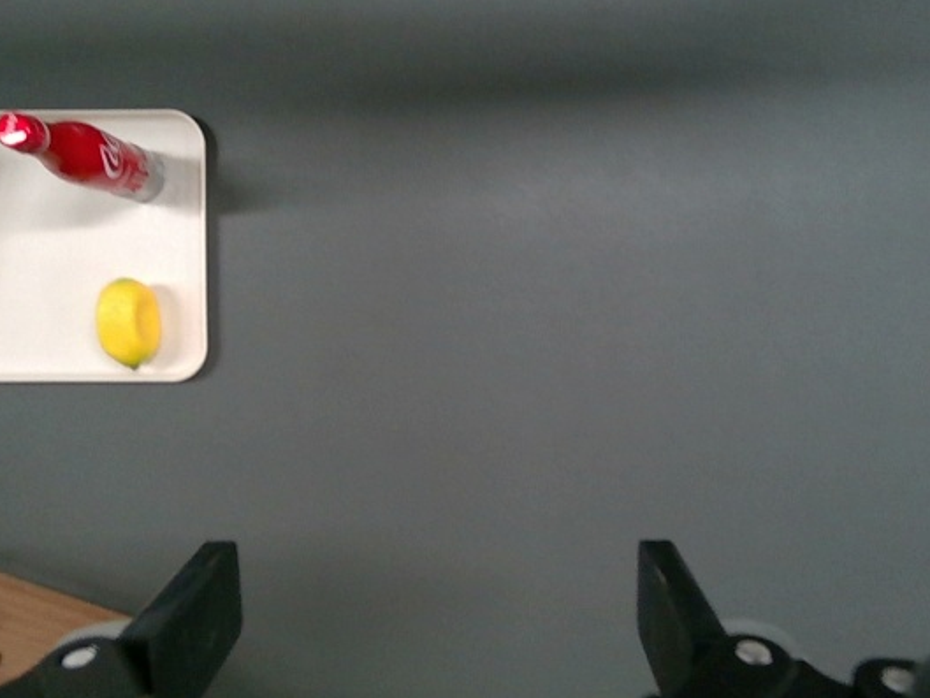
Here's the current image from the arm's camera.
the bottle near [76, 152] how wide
49 mm
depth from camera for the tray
661 mm
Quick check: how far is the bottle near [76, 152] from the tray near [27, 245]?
192 mm
